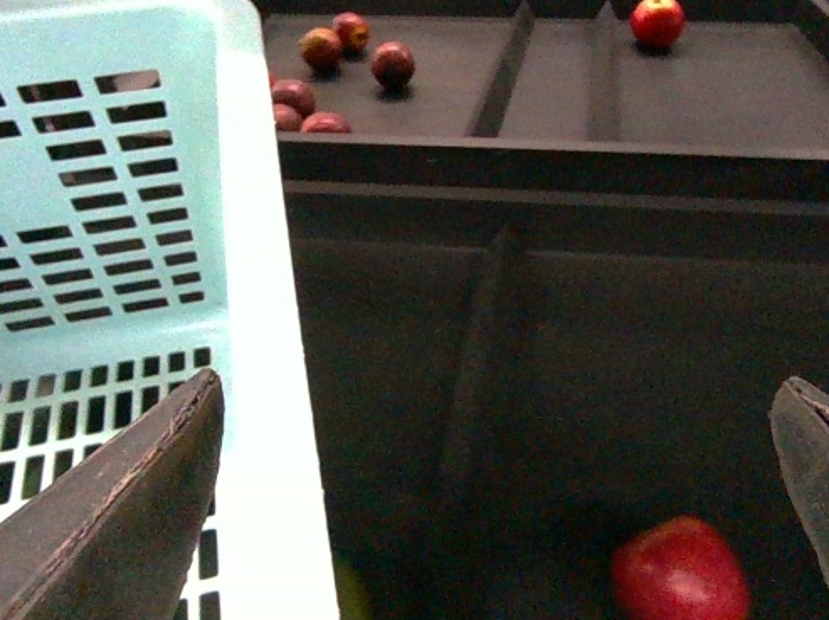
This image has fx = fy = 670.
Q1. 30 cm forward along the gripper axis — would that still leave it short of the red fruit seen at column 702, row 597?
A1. No.

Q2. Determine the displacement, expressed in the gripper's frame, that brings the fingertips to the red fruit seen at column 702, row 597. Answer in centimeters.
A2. Right by 14.4 cm / down by 30.3 cm / forward by 15.9 cm.

